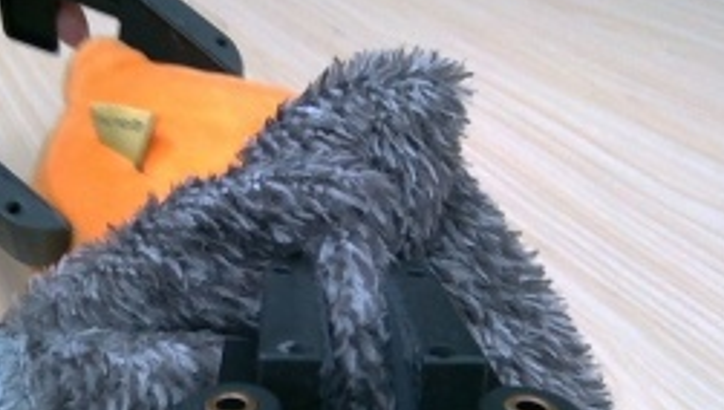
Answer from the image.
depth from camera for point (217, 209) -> Point (217, 209) lies at roughly 3.7 in from the camera.
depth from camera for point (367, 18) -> Point (367, 18) lies at roughly 17.6 in from the camera.
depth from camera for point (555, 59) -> Point (555, 59) lies at roughly 15.9 in from the camera.
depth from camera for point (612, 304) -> Point (612, 304) lies at roughly 9.7 in from the camera.
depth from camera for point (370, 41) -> Point (370, 41) lies at roughly 16.5 in from the camera.
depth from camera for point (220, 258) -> Point (220, 258) lies at roughly 3.7 in from the camera.
